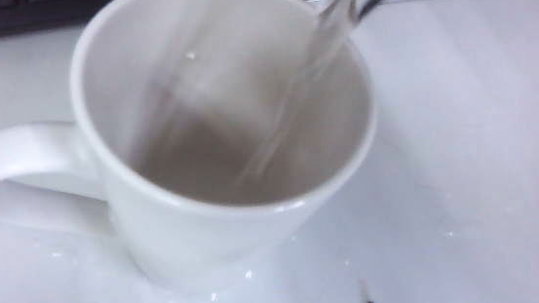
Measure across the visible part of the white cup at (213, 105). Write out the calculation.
Real size ≈ 12.0 cm
Edges: (100, 232), (306, 3)
Apparent size = √((306 - 100)² + (232 - 3)²) = 308 px
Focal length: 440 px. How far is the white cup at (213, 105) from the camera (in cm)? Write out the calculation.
Depth = focal length × real size / apparent size = 440 × 12.0 / 308 = 17.1 cm
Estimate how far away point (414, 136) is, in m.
0.28
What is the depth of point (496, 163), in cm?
28.1
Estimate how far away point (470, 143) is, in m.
0.28
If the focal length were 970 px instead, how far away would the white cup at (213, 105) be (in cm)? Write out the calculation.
Depth = focal length × real size / apparent size = 970 × 12.0 / 308 = 37.8 cm
